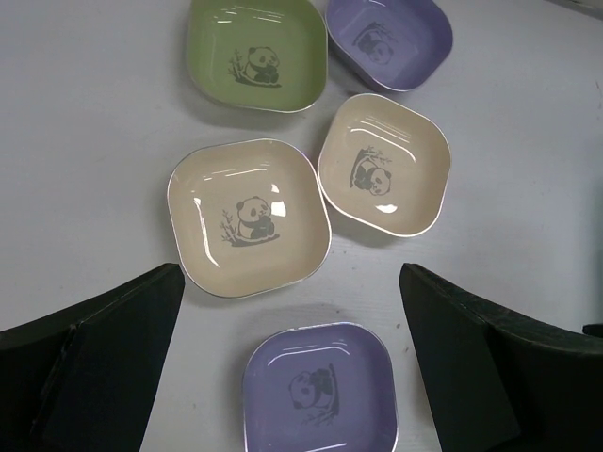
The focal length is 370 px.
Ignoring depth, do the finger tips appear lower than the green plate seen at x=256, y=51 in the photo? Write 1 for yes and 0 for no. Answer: 1
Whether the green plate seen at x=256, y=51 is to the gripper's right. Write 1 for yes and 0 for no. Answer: 0
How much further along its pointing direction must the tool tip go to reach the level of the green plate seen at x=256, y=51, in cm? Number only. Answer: 32.8
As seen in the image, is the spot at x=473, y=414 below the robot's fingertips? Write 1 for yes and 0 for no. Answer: 1
